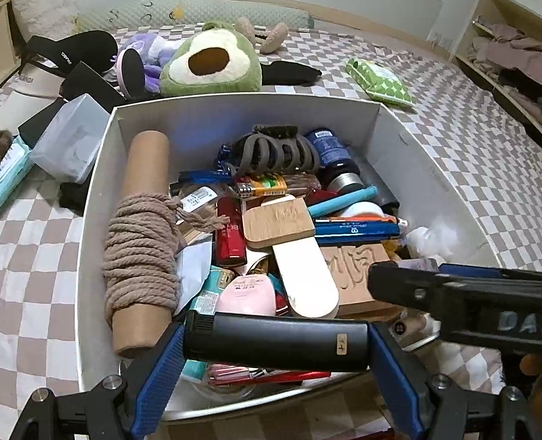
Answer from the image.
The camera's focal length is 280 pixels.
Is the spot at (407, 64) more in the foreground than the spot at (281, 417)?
nope
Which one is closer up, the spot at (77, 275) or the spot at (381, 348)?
the spot at (381, 348)
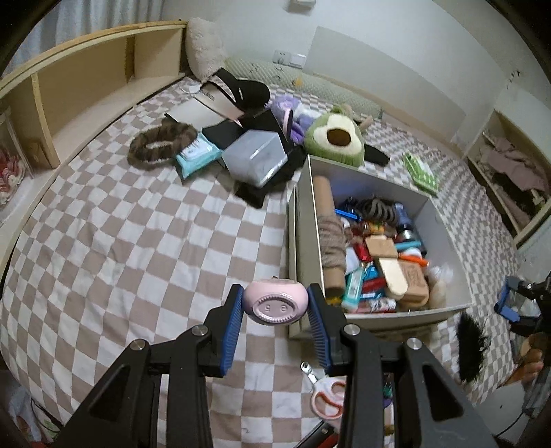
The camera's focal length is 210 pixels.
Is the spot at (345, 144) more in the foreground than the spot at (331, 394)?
nope
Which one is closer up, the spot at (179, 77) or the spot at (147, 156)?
the spot at (147, 156)
